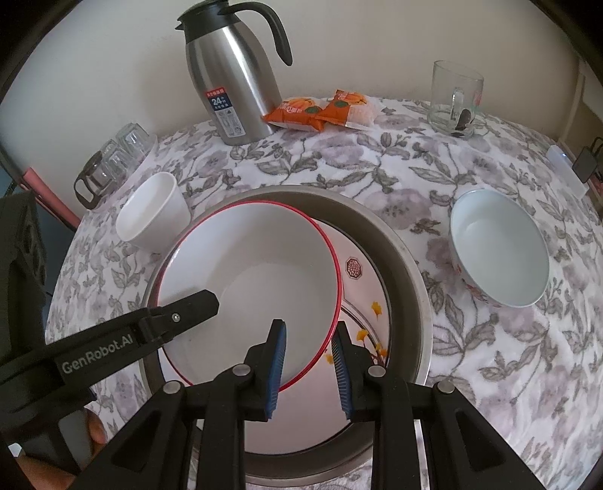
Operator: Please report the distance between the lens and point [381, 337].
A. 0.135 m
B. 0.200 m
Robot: A.
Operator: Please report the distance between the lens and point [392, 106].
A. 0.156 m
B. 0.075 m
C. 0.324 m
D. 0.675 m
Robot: C.
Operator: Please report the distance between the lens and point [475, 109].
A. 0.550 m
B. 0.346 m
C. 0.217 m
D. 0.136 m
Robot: C.
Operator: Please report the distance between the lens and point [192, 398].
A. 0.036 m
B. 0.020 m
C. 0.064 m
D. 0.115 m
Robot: C.
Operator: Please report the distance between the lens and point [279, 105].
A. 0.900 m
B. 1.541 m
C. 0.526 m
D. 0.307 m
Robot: D.
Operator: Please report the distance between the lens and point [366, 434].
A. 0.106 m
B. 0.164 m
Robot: A.
